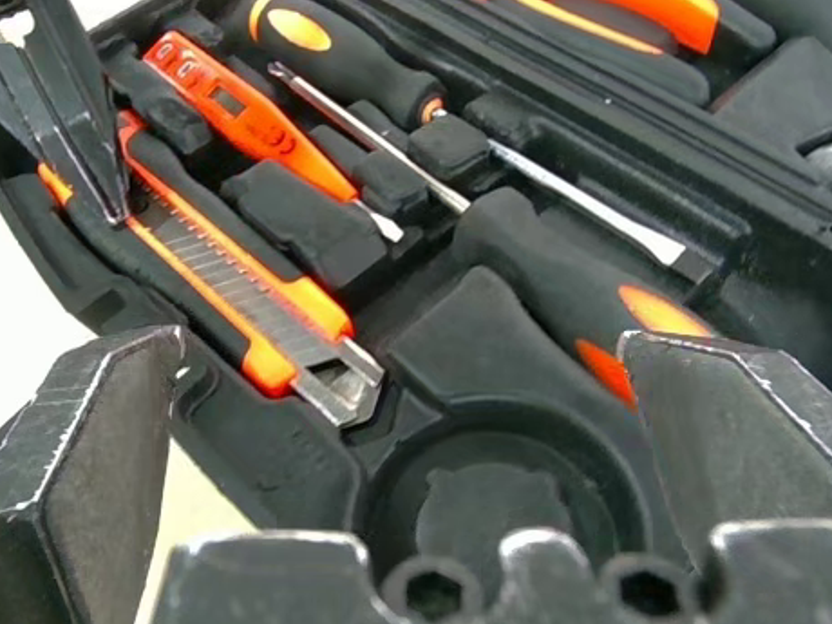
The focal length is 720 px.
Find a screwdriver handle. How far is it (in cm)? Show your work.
Position in the image: (304, 35)
Edge pixels: (321, 86), (358, 27)
Size in pixels = √((358 - 321)² + (86 - 27)²) = 70 px
Actual size ≈ 2.4 cm
Depth = focal length × actual size / size in pixels = 720 × 2.4 / 70 = 24.7 cm
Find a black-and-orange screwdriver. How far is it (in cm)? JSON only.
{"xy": [577, 295], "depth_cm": 17.0}
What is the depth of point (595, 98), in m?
0.206
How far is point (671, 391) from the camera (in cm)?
8.9
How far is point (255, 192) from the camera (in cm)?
20.4
